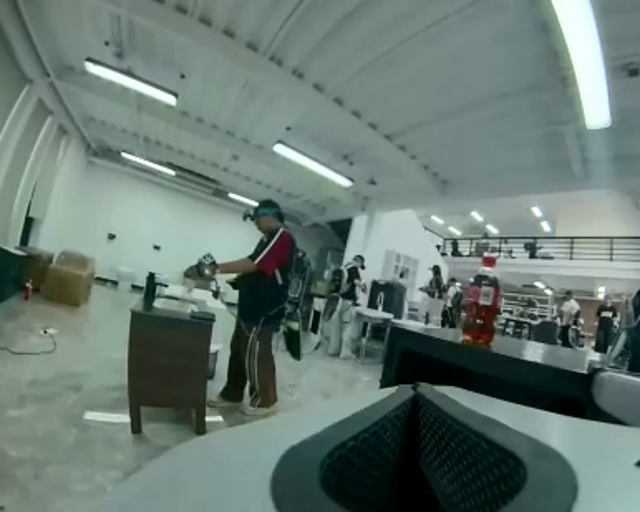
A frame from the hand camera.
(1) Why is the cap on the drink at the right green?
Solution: The cap on that drink is actually red, not green.
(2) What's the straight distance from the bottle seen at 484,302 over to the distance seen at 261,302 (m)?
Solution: 1.59 m
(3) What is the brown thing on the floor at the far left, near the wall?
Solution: A cardboard box
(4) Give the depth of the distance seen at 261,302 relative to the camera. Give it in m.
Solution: 1.77 m
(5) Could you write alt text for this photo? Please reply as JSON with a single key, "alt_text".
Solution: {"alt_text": "Wide-angle view of a bright white indoor workspace where people wearing gear stand at tables, beneath long ceiling lights and a railed upper level."}
